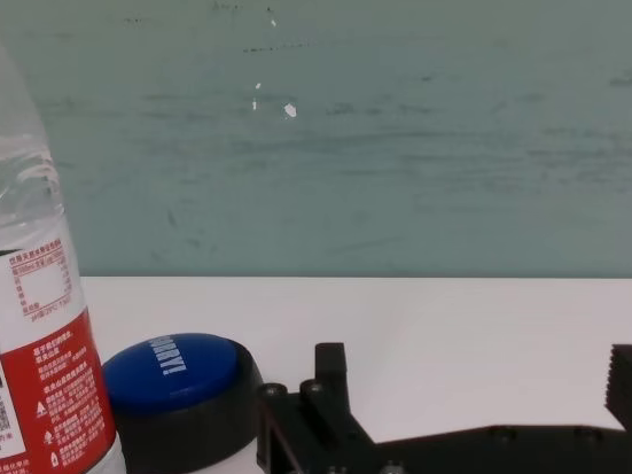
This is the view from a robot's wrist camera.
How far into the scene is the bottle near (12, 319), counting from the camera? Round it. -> 21 centimeters.
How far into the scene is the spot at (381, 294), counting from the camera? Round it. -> 47 centimeters.
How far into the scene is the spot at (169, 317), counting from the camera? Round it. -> 47 centimeters.
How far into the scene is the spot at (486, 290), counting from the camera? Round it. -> 46 centimeters.
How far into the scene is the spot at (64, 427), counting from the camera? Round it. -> 23 centimeters.
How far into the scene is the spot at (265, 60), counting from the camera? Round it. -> 47 centimeters.
